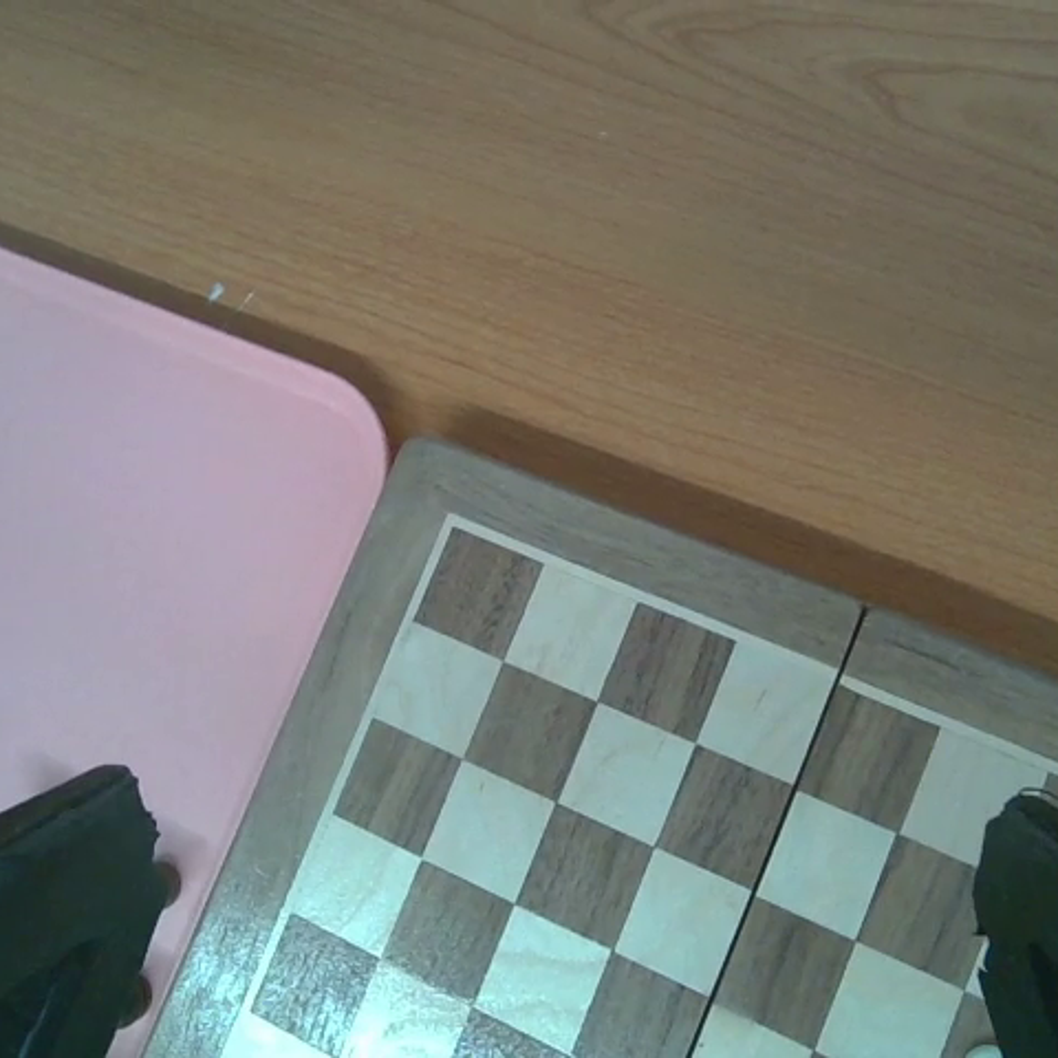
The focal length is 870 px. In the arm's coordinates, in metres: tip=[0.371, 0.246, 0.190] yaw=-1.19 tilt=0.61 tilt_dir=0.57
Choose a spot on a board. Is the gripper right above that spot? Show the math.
Board: pixel (609, 774)
Where the gripper would land: (647, 727)
Offset right in the picture ≈ -0.011 m
Offset up in the picture ≈ -0.013 m
Picture right, in the arm's axes = (cos(yaw), sin(yaw)) = (cos(-1.19), sin(-1.19)) = (0.372, -0.928)
Picture up, in the arm's axes = (-sin(yaw), cos(yaw)) = (0.928, 0.372)
Move = offset right * picture right + offset up * picture up = -0.011 * (0.372, -0.928) + (-0.013) * (0.928, 0.372) = (-0.016, 0.005) m
Target = tip + move = (0.371, 0.246) + (-0.016, 0.005) = (0.355, 0.251) m
Distance to move = sqrt((-0.016)^2 + 0.005^2) = 0.017 m
Lined up (within 0.02 m)? 0.017 < 0.02, so yes
